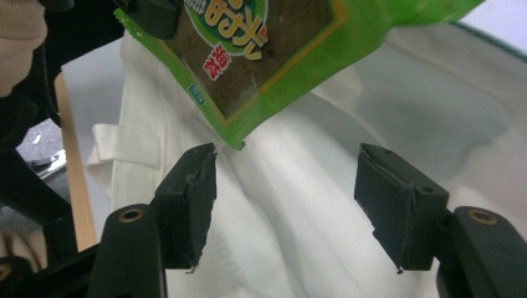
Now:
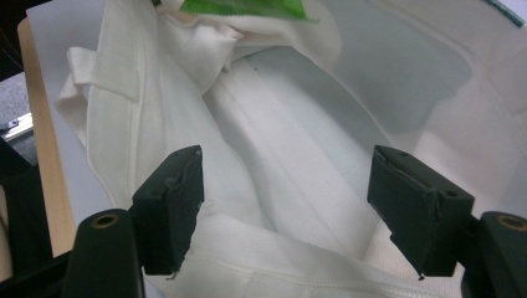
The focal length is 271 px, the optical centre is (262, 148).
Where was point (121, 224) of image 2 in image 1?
on the gripper
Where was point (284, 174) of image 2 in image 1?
[309, 226]
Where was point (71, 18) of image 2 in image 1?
[99, 70]
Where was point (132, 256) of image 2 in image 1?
on the gripper
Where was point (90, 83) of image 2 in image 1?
[113, 159]
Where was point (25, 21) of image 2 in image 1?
[61, 77]
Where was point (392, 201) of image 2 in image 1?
on the gripper
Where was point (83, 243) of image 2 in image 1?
on the gripper
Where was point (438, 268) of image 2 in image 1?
on the gripper
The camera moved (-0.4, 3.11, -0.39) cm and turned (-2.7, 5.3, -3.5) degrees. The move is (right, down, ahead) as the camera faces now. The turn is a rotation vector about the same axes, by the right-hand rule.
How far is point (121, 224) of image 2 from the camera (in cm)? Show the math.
Same point in image 1: it moves with the camera, so can't triangulate
Estimated depth ≈ 6.4 cm
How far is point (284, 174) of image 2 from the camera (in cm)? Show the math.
Same point in image 1: (309, 226)
Lens distortion: small
With the camera's turn undone = (309, 226) rotated by (2.7, -5.3, 3.5) degrees = (279, 213)
Parallax in y = 213 - 174 = 39 px
Pixels from centre = 213 - 148 = 65 px
Depth = (focal length · move down - pixels from centre · move ahead) / parallax = (271 · 3.11 - 65 · (-0.39)) / 39 = (842.81 - (-25.35)) / 39 = 868.16 / 39 = 22.3 cm
